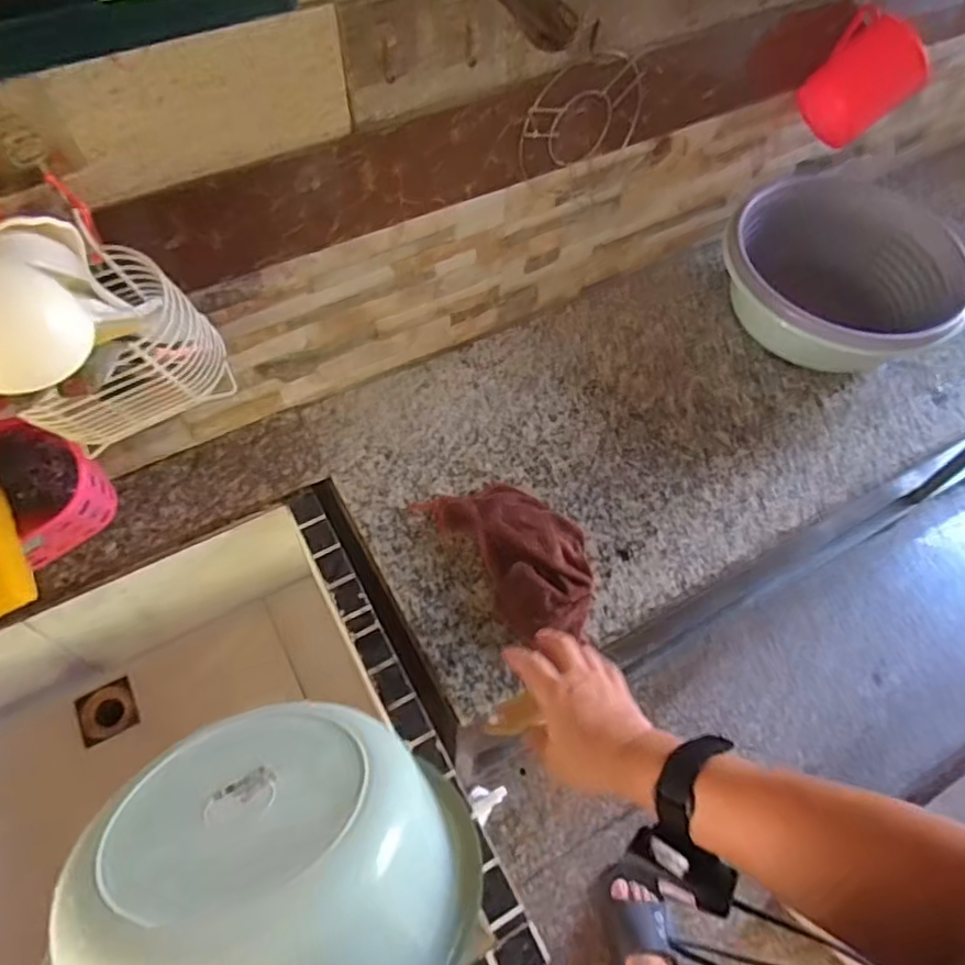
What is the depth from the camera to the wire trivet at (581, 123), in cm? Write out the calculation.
Edge pixels: (519, 136), (644, 94)
Physical size across the view ≈ 14.1 cm
Size in pixels = √((644 - 519)² + (136 - 94)²) = 132 px
Focal length ≈ 660 px
Depth = focal length × physical size / size in pixels = 660 × 14.1 / 132 = 70.5 cm
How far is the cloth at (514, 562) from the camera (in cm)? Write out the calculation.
Edge pixels: (465, 494), (582, 639)
Physical size across the view ≈ 20.1 cm
Size in pixels = √((582 - 465)² + (639 - 494)²) = 186 px
Depth = focal length × physical size / size in pixels = 660 × 20.1 / 186 = 71.3 cm
